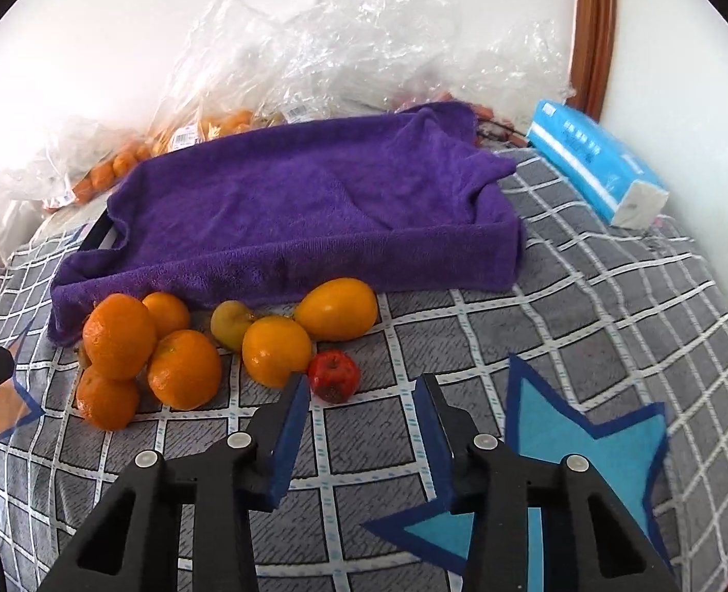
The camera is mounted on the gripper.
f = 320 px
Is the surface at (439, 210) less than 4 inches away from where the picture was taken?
no
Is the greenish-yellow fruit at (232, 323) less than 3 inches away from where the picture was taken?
no
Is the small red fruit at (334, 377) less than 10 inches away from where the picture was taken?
yes
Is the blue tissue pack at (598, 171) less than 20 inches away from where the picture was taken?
yes
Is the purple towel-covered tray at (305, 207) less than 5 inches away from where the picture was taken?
no
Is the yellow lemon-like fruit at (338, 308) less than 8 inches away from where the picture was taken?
yes
